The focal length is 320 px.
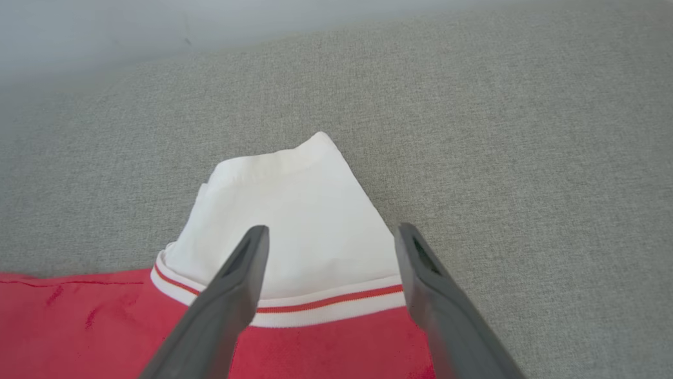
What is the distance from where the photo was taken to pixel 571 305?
0.163 m

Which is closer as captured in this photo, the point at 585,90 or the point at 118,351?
the point at 118,351

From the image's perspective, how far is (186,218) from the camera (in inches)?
8.47

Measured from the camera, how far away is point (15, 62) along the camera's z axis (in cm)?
43.5

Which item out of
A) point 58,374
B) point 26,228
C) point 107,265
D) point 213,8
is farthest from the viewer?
point 213,8

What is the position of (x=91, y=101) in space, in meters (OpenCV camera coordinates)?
(-0.218, -0.078, 0.291)

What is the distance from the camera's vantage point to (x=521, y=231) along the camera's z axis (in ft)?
0.600

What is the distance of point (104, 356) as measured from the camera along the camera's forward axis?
176 mm

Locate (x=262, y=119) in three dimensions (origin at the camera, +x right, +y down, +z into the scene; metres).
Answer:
(-0.055, -0.052, 0.246)

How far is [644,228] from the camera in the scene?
6.95 inches

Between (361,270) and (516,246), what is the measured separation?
3.61 inches

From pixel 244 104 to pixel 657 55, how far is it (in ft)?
1.033

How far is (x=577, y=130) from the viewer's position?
208mm

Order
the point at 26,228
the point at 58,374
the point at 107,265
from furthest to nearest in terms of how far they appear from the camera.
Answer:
the point at 26,228, the point at 107,265, the point at 58,374

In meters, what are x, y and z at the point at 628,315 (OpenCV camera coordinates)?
(0.160, 0.068, 0.159)

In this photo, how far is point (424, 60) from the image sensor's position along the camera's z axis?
0.251m

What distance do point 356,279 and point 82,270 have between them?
7.44 inches

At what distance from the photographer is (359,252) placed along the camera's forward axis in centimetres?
18.1

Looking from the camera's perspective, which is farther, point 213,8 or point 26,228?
point 213,8

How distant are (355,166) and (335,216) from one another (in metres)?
0.040

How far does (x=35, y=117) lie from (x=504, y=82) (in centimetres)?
40.0

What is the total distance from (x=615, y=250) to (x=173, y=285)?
249mm

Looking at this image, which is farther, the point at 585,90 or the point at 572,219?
the point at 585,90
